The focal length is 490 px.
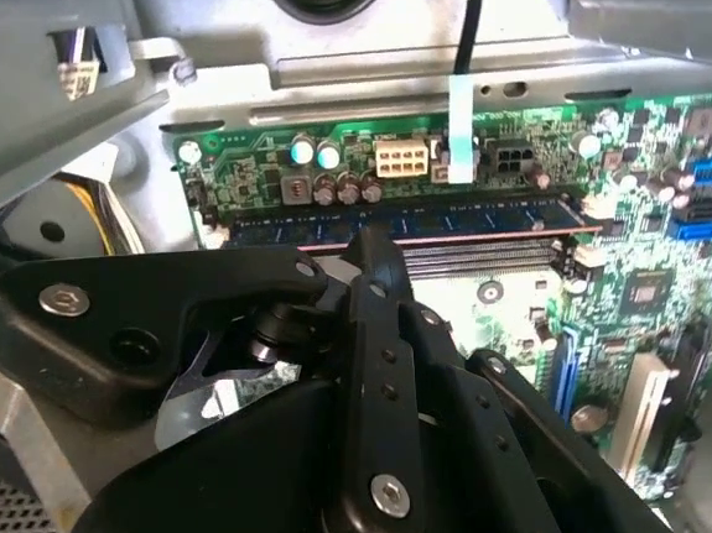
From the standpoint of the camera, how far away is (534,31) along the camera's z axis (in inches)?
7.12

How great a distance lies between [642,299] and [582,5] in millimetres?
132

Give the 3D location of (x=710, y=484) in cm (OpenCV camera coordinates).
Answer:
(19.3, 11.9, 26.3)

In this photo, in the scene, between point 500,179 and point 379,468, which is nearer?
point 379,468

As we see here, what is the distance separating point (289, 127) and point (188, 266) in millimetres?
105

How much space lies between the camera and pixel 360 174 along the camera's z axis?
189 mm

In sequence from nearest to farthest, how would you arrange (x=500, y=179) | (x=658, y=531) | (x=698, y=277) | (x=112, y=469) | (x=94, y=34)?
1. (x=112, y=469)
2. (x=658, y=531)
3. (x=94, y=34)
4. (x=500, y=179)
5. (x=698, y=277)

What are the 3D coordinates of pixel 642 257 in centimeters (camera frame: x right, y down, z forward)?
(12.6, -0.4, 21.4)

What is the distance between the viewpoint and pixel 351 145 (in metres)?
0.184

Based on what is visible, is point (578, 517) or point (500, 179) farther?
point (500, 179)

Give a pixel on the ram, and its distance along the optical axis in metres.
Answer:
[456, 225], 0.176 metres

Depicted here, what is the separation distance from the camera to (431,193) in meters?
0.195

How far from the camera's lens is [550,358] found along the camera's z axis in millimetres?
240

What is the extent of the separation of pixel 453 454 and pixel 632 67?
17.3 centimetres

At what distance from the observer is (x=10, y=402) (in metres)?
0.066

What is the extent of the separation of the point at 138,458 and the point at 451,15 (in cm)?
17.6

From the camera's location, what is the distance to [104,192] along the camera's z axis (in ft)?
0.634

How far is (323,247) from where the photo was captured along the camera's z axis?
6.76 inches
